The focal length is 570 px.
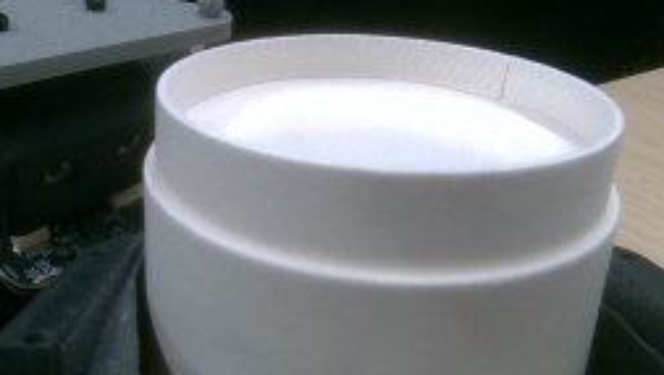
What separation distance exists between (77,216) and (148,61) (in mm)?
44

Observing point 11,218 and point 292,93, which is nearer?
point 292,93

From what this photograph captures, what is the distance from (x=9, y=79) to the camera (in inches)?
4.31

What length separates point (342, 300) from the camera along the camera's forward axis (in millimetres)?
56

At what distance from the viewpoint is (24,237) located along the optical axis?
0.438 ft

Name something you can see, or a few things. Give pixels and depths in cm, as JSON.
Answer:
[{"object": "cup", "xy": [384, 308], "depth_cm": 5.6}]

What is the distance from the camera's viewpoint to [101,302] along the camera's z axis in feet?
0.237

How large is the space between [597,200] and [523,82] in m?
0.030

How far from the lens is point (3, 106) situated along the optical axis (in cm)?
11.9

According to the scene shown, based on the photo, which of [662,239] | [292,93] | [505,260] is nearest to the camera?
[505,260]

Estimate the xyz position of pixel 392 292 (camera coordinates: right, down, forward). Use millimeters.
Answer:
(6, 10, 56)

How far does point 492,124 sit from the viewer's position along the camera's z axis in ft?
0.276

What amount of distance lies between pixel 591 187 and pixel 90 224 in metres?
0.121

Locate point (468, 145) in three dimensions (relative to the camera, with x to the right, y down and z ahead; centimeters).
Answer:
(1.8, -0.6, 7.8)

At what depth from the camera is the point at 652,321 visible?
0.076m

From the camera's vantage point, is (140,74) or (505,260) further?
(140,74)

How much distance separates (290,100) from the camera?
0.086m

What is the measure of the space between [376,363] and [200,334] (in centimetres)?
2.1
